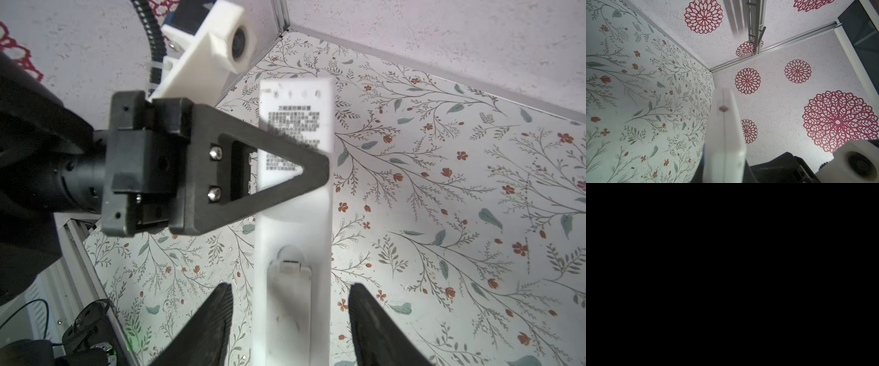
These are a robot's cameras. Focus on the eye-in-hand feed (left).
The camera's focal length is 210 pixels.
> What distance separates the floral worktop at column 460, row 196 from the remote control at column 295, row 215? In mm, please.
325 mm.
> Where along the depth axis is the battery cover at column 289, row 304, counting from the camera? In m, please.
0.116 m.
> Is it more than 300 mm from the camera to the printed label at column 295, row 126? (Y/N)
N.
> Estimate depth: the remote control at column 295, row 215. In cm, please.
12.2 cm.
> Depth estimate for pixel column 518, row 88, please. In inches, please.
15.1 in.
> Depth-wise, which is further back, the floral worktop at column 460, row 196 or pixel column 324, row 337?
The floral worktop at column 460, row 196.
